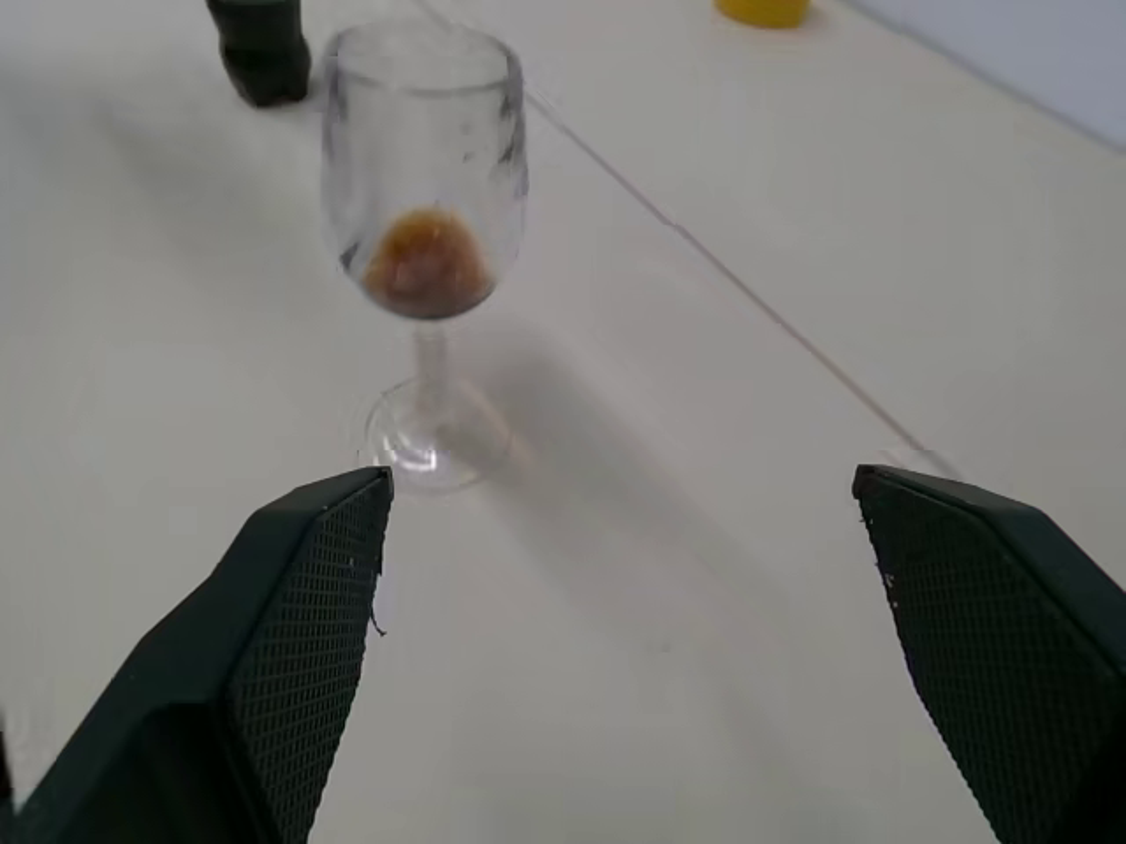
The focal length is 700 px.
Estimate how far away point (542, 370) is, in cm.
35.8
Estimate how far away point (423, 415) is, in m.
0.33
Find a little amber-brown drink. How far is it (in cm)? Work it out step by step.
Location: (423, 268)
Edge pixels: (370, 295), (475, 242)
Span in pixels = √((475 - 370)² + (295 - 242)²) = 118 px
Physical span ≈ 4.0 cm
Distance from the camera = focal length × physical span / span in pixels = 700 × 4.0 / 118 = 23.7 cm
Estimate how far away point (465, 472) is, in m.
0.32
